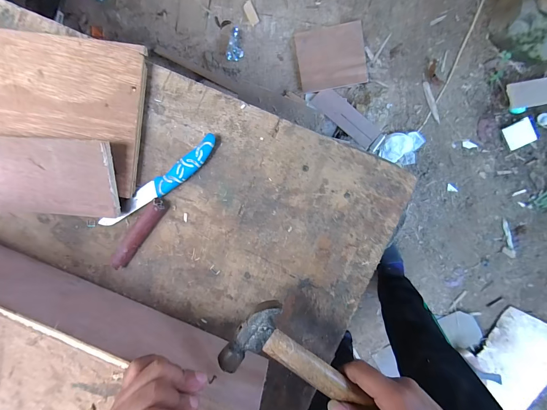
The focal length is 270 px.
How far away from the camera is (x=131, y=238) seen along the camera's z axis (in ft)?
1.10

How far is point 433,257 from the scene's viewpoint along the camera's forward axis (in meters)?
1.09

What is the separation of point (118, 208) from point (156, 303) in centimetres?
12.9

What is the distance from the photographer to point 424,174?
1.07m

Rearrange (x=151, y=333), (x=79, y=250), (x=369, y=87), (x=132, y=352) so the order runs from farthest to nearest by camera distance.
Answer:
(x=369, y=87), (x=79, y=250), (x=151, y=333), (x=132, y=352)

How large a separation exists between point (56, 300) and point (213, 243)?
0.589ft

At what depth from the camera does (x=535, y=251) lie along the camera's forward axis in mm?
1011

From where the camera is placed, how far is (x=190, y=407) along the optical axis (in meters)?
0.24

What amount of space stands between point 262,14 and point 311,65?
279 mm

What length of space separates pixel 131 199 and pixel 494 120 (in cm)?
122.9

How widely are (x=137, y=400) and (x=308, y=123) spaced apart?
1.778 feet

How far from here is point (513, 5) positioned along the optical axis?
2.891 feet

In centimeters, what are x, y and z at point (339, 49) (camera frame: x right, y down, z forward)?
(24.6, -58.2, 102.8)

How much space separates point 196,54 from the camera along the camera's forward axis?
1.10 meters

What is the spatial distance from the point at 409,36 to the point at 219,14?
0.73 meters

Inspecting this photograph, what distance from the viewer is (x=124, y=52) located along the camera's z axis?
31.7cm

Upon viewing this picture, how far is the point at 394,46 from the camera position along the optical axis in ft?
3.34

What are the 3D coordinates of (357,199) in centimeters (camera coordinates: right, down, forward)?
(9.8, -0.7, 32.1)

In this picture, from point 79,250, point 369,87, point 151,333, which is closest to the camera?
point 151,333

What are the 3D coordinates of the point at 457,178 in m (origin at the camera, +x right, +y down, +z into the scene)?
(0.705, -0.101, 1.050)

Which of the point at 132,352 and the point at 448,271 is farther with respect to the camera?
the point at 448,271

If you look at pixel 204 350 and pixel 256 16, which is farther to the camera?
pixel 256 16

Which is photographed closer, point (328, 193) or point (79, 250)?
point (328, 193)
